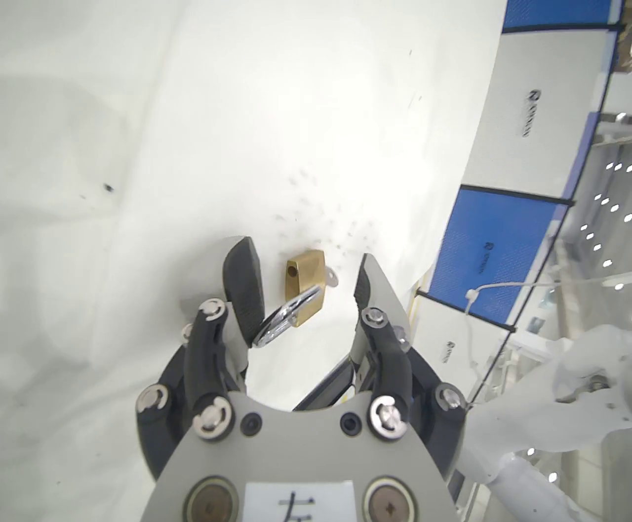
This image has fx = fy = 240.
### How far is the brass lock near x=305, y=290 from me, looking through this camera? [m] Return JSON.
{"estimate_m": 0.141}

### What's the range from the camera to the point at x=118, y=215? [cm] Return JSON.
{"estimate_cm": 8.0}

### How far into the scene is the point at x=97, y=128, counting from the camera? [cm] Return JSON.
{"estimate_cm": 6.8}

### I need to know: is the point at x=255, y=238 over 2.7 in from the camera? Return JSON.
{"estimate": true}

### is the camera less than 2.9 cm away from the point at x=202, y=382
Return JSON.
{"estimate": false}

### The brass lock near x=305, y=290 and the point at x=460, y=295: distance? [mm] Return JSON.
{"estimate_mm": 3378}

